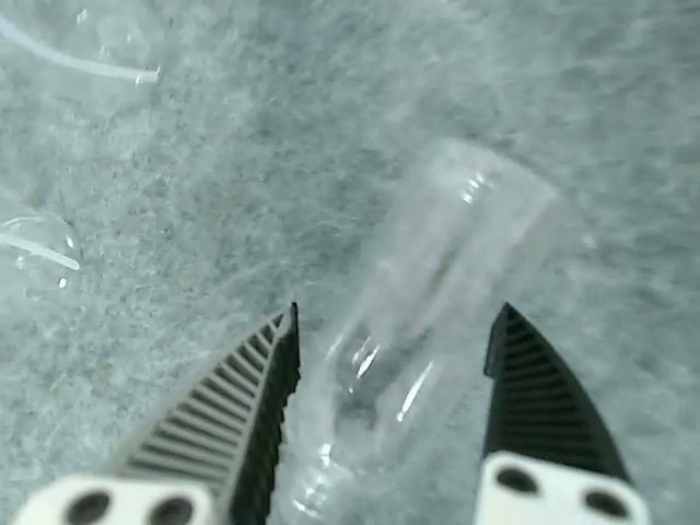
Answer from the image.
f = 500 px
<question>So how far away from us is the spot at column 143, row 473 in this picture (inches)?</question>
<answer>3.1 in</answer>
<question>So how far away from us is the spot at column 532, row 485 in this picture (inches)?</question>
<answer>2.9 in</answer>
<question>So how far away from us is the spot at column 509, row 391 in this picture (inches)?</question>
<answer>3.7 in</answer>
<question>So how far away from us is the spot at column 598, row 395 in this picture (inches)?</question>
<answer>6.1 in</answer>
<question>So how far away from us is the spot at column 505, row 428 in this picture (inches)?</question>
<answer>3.4 in</answer>
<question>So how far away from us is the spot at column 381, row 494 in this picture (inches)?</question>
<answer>6.5 in</answer>
